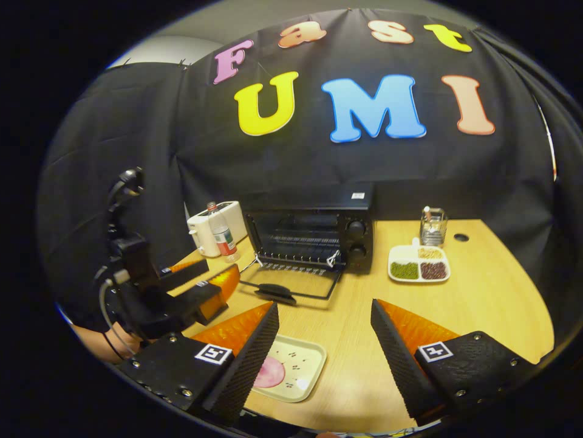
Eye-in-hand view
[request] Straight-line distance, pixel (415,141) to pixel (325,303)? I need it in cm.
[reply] 66.4 cm
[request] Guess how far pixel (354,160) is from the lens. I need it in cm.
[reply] 67.5 cm
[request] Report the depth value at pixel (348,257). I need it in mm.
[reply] 438 mm
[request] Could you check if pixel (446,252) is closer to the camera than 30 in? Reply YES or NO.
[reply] YES
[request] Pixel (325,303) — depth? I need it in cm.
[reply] 37.8 cm
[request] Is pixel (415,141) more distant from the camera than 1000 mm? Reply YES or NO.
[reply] NO
